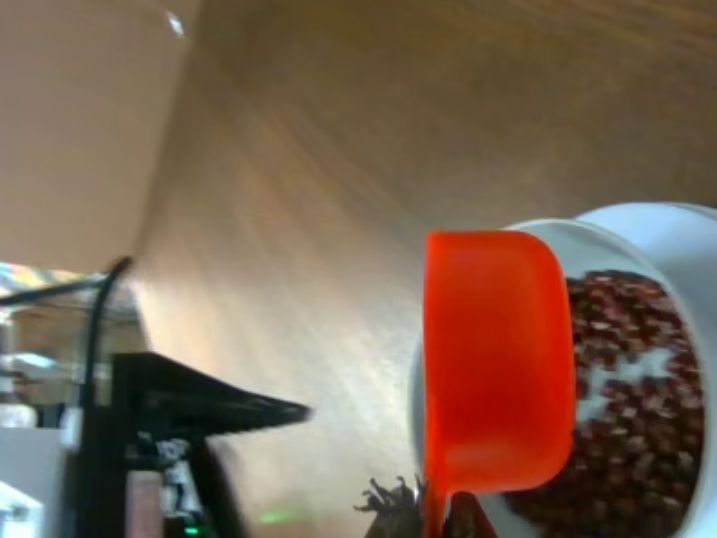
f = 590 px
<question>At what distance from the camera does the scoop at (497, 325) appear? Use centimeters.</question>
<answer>The scoop at (497, 325) lies at roughly 10.4 centimeters from the camera.</answer>
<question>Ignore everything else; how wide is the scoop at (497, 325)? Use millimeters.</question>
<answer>The breadth of the scoop at (497, 325) is about 26 millimeters.</answer>
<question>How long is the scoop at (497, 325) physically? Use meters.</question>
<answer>End to end, the scoop at (497, 325) spans about 0.047 meters.</answer>
